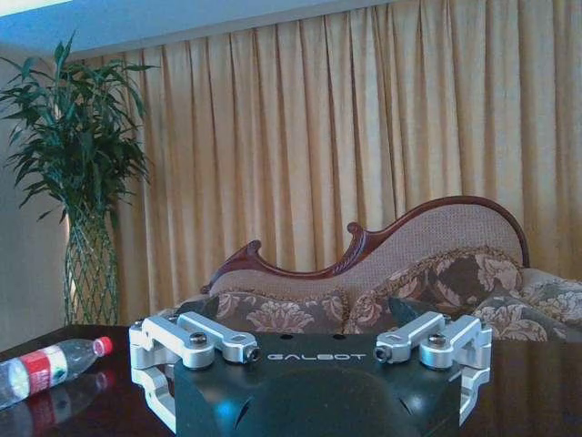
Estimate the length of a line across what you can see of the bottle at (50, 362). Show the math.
Physical size ≈ 6.6 cm
Edge pixels: (44, 348), (59, 384)
Apparent size = √((59 − 44)² + (384 − 348)²) = 39 px
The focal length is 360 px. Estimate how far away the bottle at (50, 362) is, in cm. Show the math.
Depth = focal length × physical size / apparent size = 360 × 6.6 / 39 = 60.9 cm
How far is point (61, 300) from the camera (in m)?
2.84
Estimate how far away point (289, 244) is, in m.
2.55
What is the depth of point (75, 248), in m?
2.12
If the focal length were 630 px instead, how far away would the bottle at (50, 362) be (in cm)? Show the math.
Depth = focal length × physical size / apparent size = 630 × 6.6 / 39 = 106.6 cm
